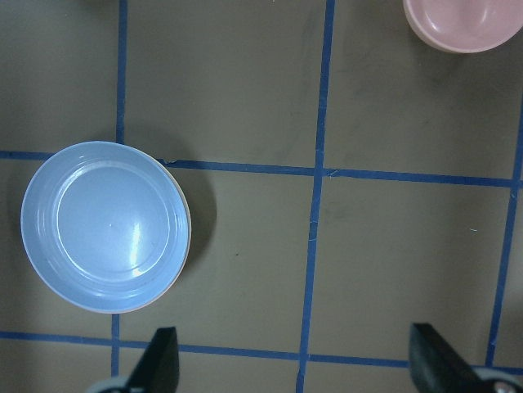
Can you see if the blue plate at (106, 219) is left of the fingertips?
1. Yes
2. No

1.

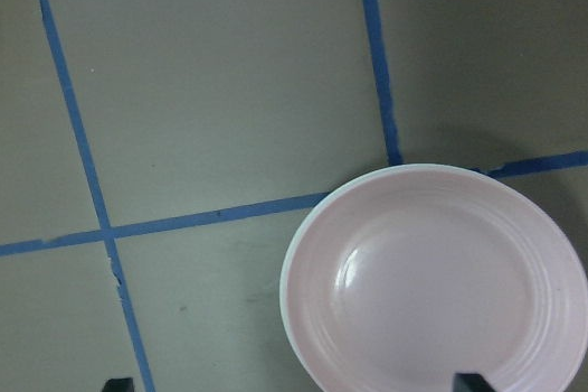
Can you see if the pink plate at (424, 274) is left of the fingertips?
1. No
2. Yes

1.

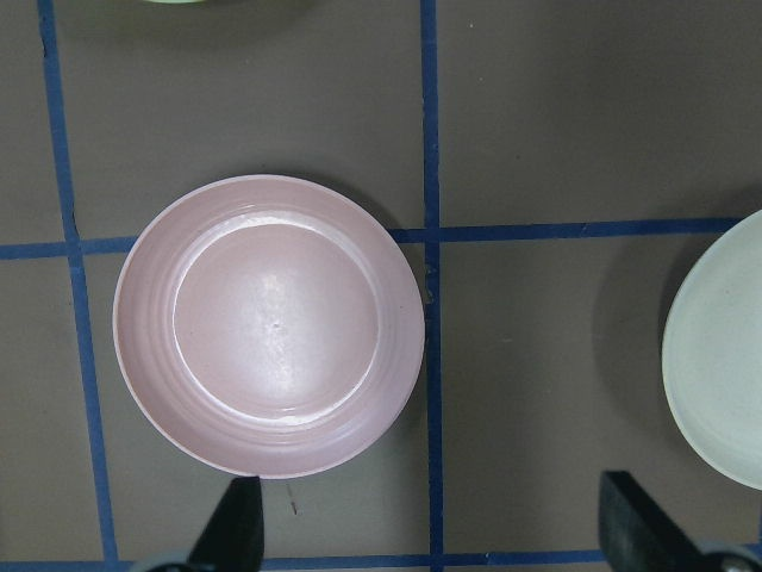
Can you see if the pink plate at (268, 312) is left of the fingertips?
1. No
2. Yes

2.

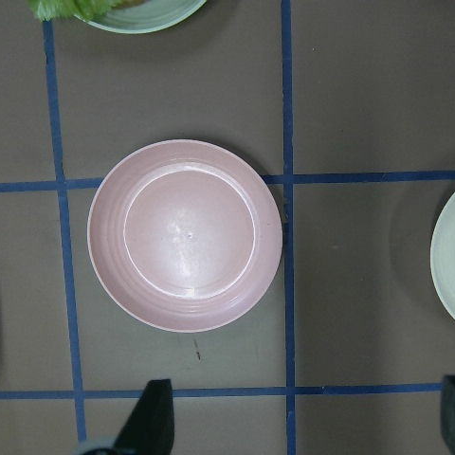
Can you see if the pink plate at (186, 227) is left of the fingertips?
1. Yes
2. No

1.

